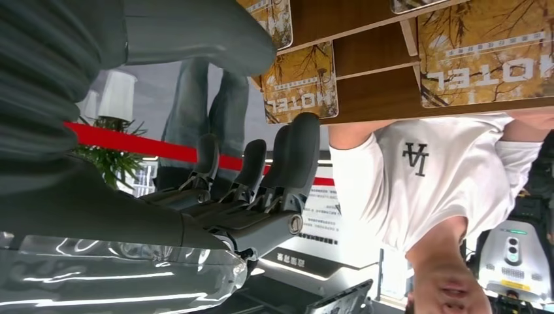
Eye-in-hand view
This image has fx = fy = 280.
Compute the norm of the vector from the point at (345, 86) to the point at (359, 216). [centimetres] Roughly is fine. 59 centimetres
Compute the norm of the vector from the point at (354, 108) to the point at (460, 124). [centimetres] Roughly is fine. 60 centimetres
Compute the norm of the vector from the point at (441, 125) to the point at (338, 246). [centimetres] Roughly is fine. 450 centimetres
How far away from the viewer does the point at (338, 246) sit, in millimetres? 4815 millimetres
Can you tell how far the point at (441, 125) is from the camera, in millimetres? 641 millimetres
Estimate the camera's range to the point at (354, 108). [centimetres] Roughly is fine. 18 centimetres
